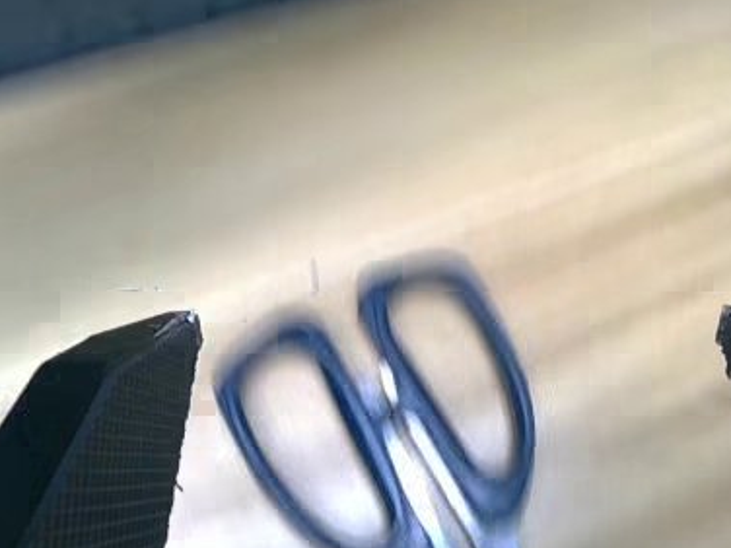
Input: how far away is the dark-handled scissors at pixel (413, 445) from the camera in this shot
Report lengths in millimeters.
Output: 225 mm
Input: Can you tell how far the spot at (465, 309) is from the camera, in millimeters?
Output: 242 mm
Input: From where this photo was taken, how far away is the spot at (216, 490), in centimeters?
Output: 21.8 cm
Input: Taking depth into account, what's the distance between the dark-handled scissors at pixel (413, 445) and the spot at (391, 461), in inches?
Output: 0.3 in
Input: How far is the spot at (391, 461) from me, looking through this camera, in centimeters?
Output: 22.3 cm
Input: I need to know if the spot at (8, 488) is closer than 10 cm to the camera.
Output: Yes
